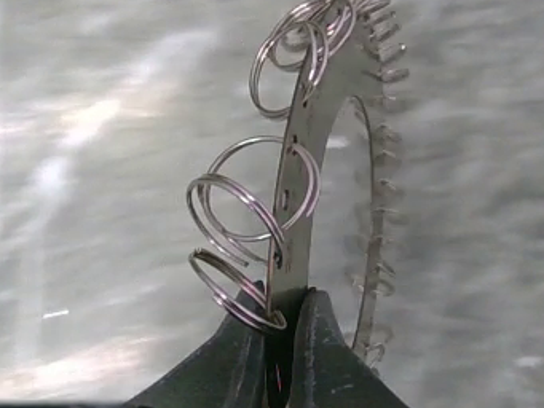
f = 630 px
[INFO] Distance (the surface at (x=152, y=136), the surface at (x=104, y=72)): 3.2 centimetres
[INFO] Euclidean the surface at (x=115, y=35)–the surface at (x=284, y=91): 7.4 centimetres
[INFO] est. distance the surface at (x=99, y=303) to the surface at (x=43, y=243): 3.5 centimetres
